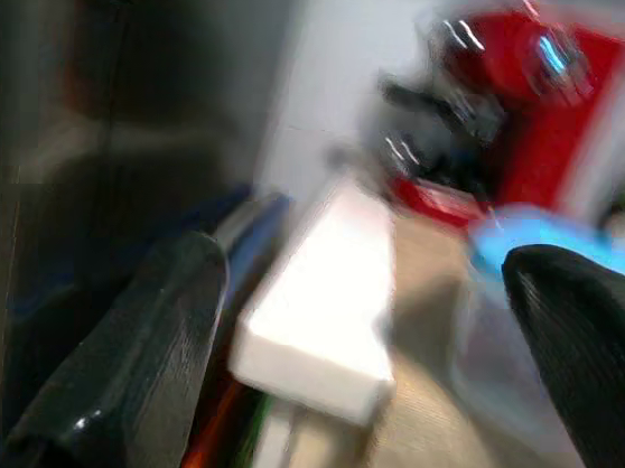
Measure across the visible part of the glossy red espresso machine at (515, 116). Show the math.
Actual size ~ 23.6 cm
Opposite edges: (487, 212), (548, 7)
Size in pixels = sqrt((548 - 487)**2 + (212 - 7)**2) = 214 px
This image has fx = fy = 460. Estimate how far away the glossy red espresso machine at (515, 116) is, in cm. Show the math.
Depth = focal length * actual size / size in pixels = 460 * 23.6 / 214 = 50.7 cm
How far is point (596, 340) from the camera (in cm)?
7.1
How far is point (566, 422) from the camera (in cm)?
8.1
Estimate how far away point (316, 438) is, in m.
0.27
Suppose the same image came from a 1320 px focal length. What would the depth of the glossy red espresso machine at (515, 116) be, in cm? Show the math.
Depth = focal length * actual size / size in pixels = 1320 * 23.6 / 214 = 145.6 cm
